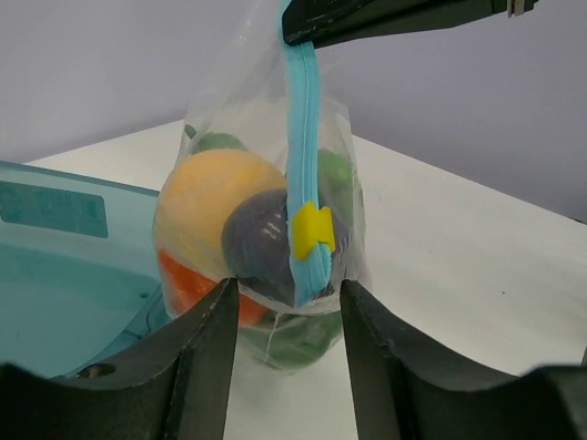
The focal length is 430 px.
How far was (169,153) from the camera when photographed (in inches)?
27.21

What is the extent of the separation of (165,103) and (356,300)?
0.742m

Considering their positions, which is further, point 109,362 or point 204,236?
point 204,236

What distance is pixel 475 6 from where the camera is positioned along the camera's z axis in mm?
169

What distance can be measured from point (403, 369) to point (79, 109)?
2.322ft

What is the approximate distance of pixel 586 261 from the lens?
1.804 feet

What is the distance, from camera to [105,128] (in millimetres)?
709

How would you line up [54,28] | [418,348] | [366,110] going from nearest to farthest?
[418,348], [54,28], [366,110]

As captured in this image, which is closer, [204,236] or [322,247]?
[322,247]

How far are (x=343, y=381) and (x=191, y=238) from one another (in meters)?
0.239

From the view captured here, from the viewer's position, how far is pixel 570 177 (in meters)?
0.686

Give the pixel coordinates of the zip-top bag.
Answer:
[264,169]

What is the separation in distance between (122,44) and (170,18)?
9.7 centimetres

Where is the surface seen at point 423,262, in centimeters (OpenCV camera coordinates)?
(15.6, 5.1, 51.5)

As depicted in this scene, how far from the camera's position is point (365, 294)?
130 millimetres

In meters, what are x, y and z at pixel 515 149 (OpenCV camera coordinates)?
(0.373, -0.119, 0.724)

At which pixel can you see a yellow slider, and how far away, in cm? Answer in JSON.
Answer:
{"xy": [312, 227], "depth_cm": 13.1}

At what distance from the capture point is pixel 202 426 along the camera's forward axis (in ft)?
0.289

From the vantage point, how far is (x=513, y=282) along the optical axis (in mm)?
498
